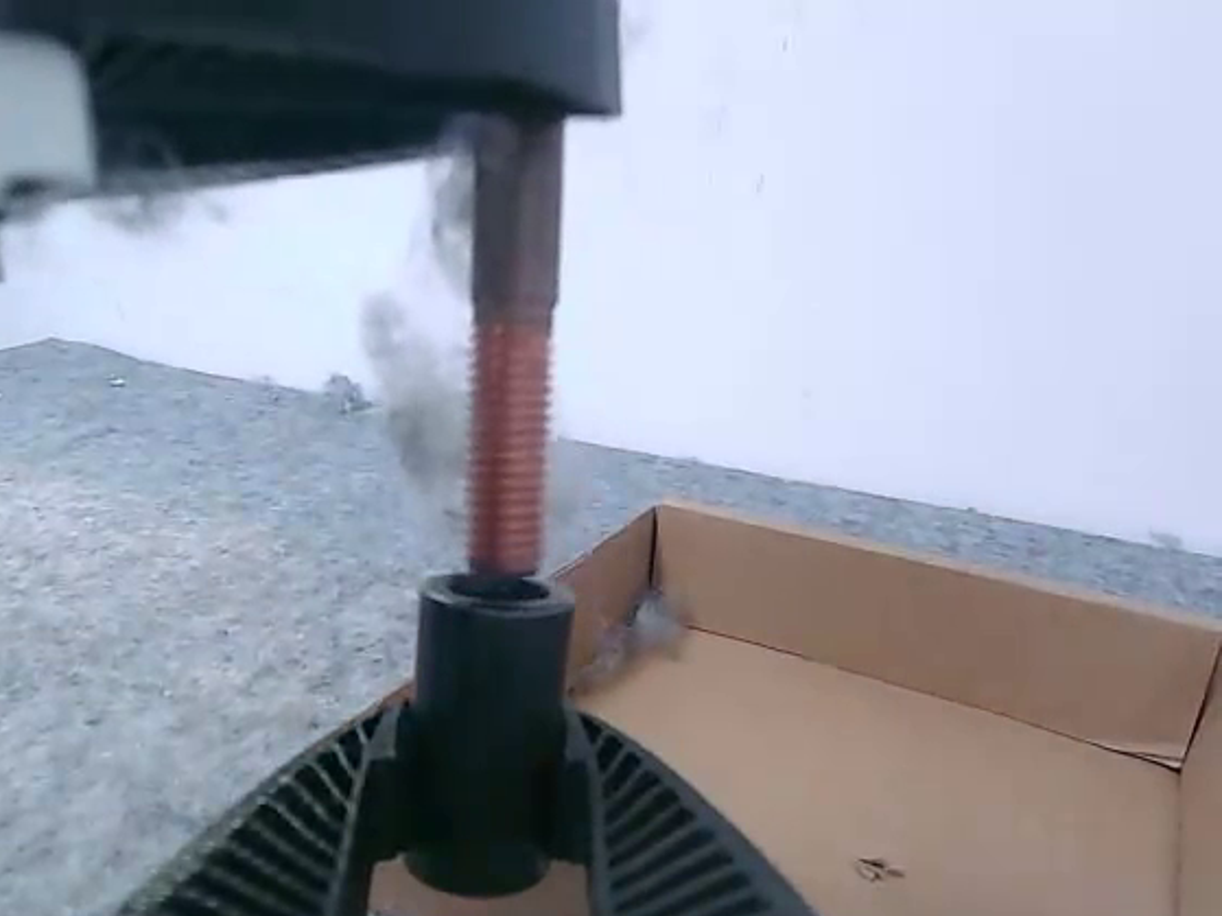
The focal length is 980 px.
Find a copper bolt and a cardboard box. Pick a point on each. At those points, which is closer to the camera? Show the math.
Copper bolt: pixel (514, 154), depth ≈ 10.2 cm
Cardboard box: pixel (971, 755), depth ≈ 26.1 cm
Depths: 10.2 < 26.1
Answer: copper bolt
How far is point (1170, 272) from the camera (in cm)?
35.0
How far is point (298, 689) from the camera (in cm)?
28.8
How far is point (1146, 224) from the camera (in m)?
0.349
